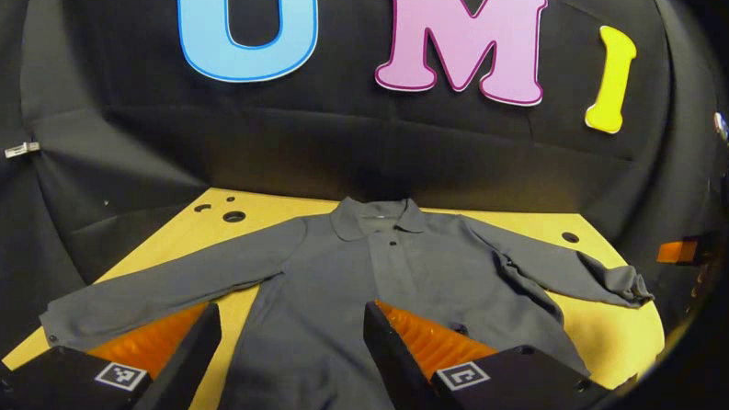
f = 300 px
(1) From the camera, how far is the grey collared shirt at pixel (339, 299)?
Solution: 43.0 centimetres
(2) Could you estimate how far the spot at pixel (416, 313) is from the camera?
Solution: 40.8 centimetres
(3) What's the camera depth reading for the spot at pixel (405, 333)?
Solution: 12.7 centimetres
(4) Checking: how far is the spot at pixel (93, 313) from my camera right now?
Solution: 27.1 centimetres
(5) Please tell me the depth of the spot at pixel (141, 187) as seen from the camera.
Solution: 63.3 centimetres
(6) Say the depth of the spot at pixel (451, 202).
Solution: 72.3 centimetres
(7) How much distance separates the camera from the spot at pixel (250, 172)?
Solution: 67.7 centimetres
